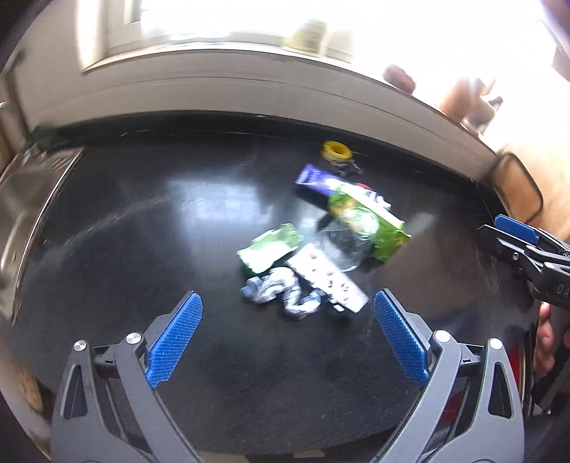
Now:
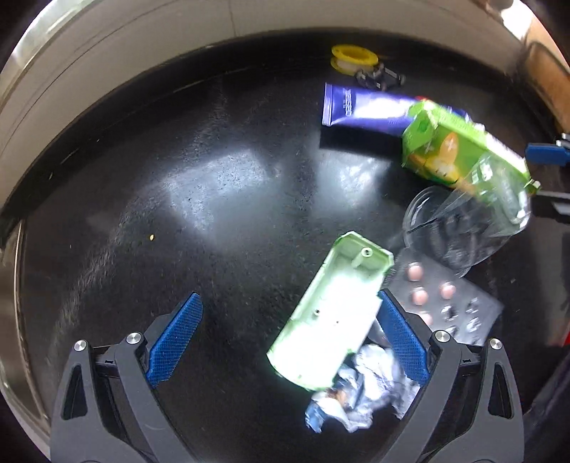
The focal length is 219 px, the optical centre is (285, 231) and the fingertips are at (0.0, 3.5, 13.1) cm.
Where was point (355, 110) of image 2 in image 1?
[315, 181]
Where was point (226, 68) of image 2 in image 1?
[264, 132]
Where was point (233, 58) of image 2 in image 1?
[269, 128]
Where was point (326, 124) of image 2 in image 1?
[297, 183]
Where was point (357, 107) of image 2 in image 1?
[319, 180]
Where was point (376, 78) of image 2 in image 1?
[341, 167]
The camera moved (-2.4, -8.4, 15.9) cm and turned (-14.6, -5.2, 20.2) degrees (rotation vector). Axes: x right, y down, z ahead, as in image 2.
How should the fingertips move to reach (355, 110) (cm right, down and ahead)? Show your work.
In image 1: (315, 181)
Lens distortion: too large to triangulate
Depth by eye ≈ 14.7 cm
Right of the camera ≈ 5.4 cm
Down from the camera ≈ -9.5 cm
From the fingertips = (right, down, depth) − fingertips = (5.4, -9.5, 14.7) − (0.0, 3.5, 13.1) = (5.4, -13.0, 1.6) cm
Between the fingers? no
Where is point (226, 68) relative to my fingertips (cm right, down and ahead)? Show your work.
In image 1: (264, 132)
Lens distortion: too large to triangulate
Depth by eye ≈ 19.8 cm
Right of the camera ≈ -7.0 cm
Down from the camera ≈ -19.2 cm
From the fingertips = (right, down, depth) − fingertips = (-7.0, -19.2, 19.8) − (0.0, 3.5, 13.1) = (-7.0, -22.7, 6.7) cm
Between the fingers? no
